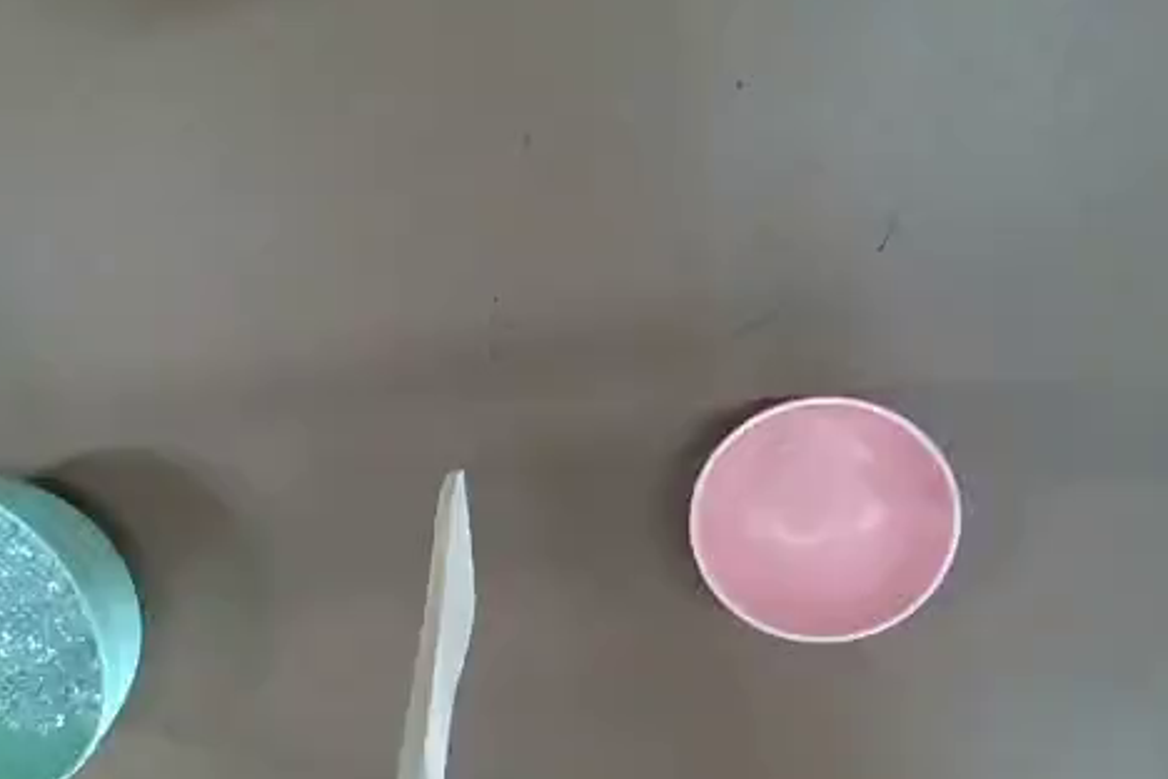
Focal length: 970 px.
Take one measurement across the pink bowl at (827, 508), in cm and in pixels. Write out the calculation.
Physical size ≈ 12.1 cm
Edges: (690, 519), (959, 519)
Apparent size = 959 − 690 = 269 px
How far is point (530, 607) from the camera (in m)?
0.561
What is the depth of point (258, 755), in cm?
64.3
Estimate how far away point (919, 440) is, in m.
0.429
